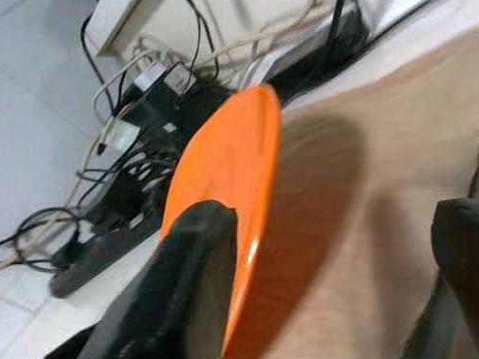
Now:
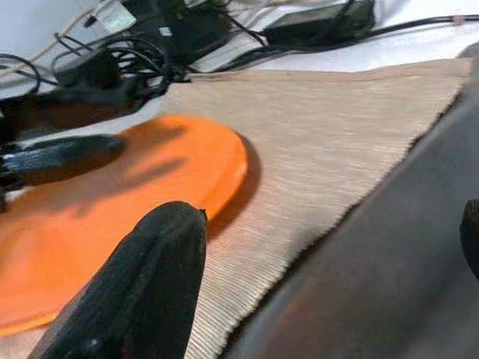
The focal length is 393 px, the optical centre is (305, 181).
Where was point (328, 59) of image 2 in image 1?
[337, 86]
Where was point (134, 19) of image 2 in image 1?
[138, 129]
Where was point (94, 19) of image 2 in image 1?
[104, 145]
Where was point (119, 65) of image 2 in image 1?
[139, 179]
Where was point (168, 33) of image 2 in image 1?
[173, 128]
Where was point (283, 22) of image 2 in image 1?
[276, 69]
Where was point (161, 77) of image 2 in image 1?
hidden
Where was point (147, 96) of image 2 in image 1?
hidden
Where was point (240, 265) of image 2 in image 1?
out of view
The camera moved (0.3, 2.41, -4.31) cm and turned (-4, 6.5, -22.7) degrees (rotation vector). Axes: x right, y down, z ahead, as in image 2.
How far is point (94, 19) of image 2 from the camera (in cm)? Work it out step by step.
Same point in image 1: (104, 145)
Lens distortion: small
Corrected for the turn = (104, 145) rotated by (4, -6.5, 22.7) degrees = (80, 24)
Disparity in x = 80 − 94 = -14 px
Pixels from centre = 80 − 305 = -225 px
Depth = (focal length × move right − pixels from centre × move ahead) / disparity = (393 × 0.3 − (-225) × (-4.31)) / (-14) = (117.9 − 969.75) / (-14) = -851.85 / (-14) = 60.8 cm
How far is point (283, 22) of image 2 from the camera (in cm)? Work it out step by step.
Same point in image 1: (276, 69)
Lens distortion: small
Corrected for the turn = (276, 69) rotated by (4, -6.5, 22.7) degrees = (283, 27)
Disparity in y = 27 − 22 = 5 px, too small to triangulate
Depth ≈ 47.8 cm
